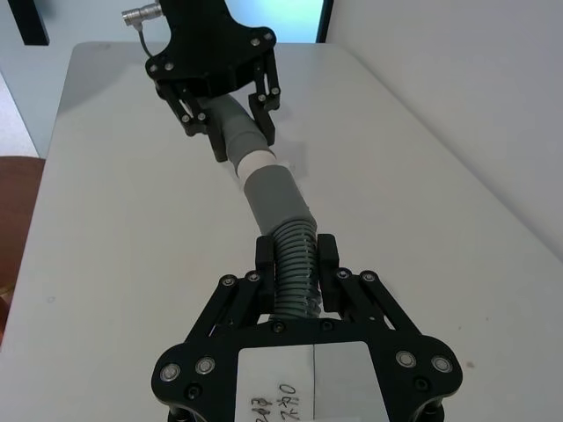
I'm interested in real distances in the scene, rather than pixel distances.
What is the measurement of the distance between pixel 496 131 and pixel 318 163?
9.25 inches

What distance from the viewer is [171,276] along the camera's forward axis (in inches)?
12.46

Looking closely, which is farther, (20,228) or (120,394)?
(20,228)

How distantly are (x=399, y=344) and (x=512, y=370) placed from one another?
245mm

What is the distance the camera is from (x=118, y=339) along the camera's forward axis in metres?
0.272

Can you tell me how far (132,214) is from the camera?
0.371 meters

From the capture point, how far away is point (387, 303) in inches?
5.45

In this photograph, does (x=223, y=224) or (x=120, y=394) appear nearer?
(x=120, y=394)

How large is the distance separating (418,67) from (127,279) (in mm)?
554

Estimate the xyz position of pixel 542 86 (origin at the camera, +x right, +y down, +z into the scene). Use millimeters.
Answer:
(293, -141, 387)

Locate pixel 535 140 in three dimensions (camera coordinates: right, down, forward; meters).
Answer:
(0.296, -0.083, 0.402)

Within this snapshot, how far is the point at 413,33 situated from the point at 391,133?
197mm

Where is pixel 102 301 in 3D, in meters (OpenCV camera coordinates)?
(-0.156, 0.078, 0.296)

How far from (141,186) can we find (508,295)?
40.4 cm

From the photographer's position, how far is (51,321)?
0.923 ft

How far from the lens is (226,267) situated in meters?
0.325

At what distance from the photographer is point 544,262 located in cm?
36.0

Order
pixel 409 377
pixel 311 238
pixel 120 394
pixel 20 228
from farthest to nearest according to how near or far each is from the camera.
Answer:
pixel 20 228
pixel 120 394
pixel 311 238
pixel 409 377

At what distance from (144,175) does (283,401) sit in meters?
0.373

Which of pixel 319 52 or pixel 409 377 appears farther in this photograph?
pixel 319 52

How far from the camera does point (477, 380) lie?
0.276 metres

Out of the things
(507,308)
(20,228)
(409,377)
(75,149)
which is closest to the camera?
(409,377)

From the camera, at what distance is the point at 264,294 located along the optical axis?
0.498ft
